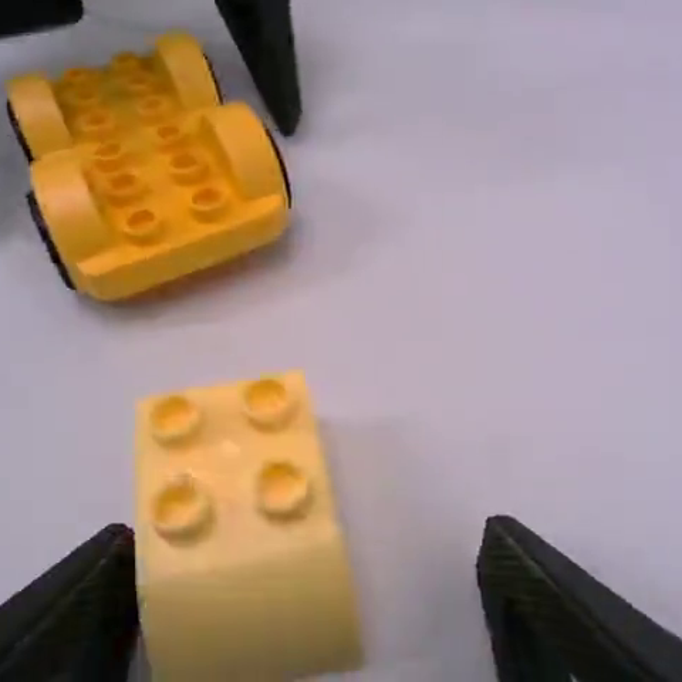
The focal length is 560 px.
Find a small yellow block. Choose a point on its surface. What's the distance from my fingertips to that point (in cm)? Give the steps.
Where the fingertips would meet: at (311, 551), depth ≈ 9.5 cm
Small yellow block: at (246, 600), depth ≈ 8.2 cm
Forward = object depth - fingertip depth = 8.2 - 9.5 = -1.3 cm
Right of the fingertips ≈ -1.0 cm
Down from the fingertips ≈ 0.3 cm
Total distance = √(forward² + right² + down²) = √((-1.3)² + (-1.0)² + 0.3²) = 1.7 cm
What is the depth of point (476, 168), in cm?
17.1
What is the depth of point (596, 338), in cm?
12.9
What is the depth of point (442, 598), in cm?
9.8
